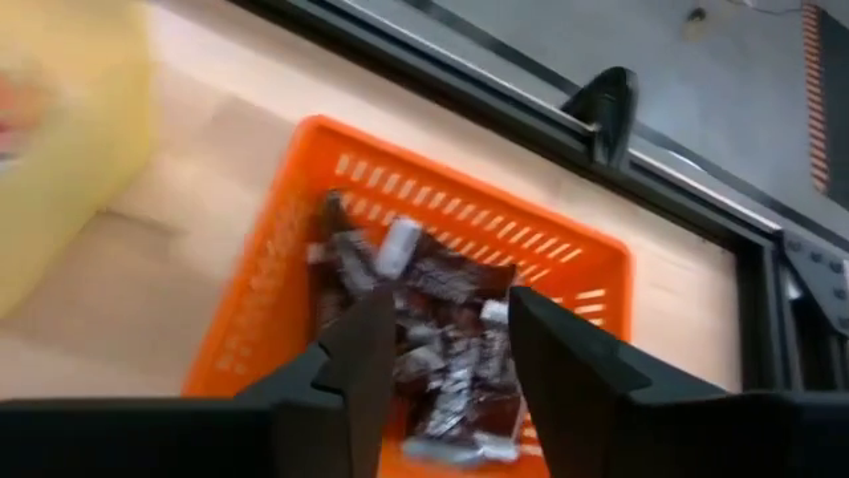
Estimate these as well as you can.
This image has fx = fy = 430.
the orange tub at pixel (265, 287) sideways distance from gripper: Left by 3 in
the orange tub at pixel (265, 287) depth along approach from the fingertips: 2 in
